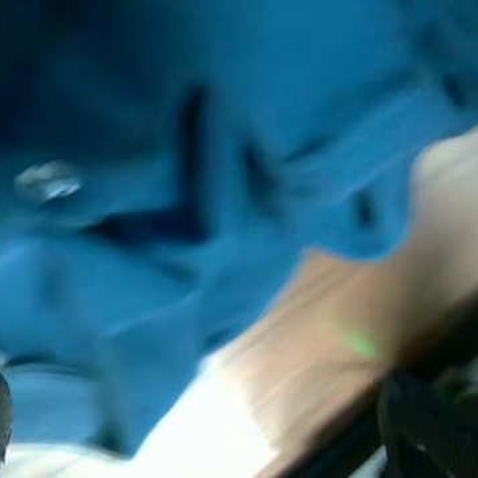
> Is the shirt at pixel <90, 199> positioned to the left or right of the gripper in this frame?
left
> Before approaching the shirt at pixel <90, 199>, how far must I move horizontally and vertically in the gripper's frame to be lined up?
left 27 millimeters, then up 27 millimeters
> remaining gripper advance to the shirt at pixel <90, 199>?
48 millimeters
